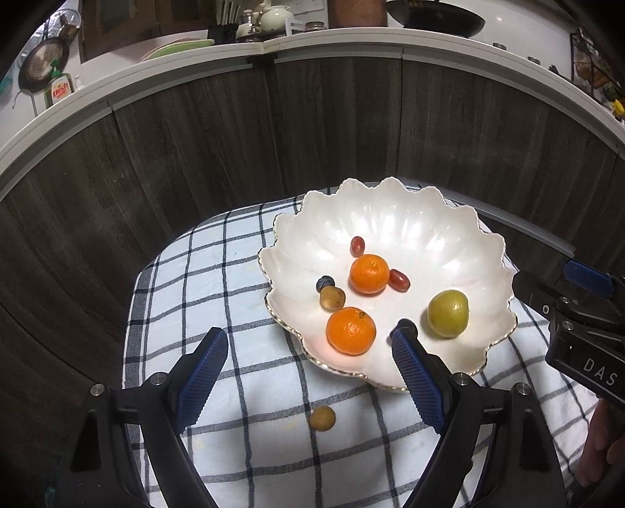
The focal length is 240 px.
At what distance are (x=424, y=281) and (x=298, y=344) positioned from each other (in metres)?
0.170

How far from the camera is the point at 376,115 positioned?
48.2 cm

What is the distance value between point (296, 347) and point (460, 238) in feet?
0.835

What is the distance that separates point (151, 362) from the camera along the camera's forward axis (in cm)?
22.4

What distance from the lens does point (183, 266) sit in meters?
0.332

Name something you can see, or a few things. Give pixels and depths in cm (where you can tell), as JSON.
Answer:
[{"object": "checked cloth", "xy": [219, 281], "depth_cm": 30.7}, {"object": "white counter", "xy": [313, 43]}, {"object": "green fruit", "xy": [448, 313], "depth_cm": 19.5}, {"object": "white scalloped bowl", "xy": [430, 219], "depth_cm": 30.8}, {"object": "small brown fruit", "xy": [332, 298], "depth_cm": 24.5}]

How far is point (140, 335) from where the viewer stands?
248 millimetres

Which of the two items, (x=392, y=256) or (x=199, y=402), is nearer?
(x=199, y=402)

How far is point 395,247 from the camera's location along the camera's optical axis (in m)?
0.320

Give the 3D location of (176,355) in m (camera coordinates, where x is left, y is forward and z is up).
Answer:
(0.153, 0.233, -0.104)

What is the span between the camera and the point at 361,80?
43.2 centimetres

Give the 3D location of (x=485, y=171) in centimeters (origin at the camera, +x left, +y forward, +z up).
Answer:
(-41.4, 42.0, 22.2)

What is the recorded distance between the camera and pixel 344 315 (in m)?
0.211

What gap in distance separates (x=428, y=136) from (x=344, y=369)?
53.6 centimetres

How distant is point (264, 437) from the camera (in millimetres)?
175

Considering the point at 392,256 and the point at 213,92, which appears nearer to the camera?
the point at 392,256

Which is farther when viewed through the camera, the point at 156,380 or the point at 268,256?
the point at 268,256

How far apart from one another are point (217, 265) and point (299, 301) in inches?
5.89
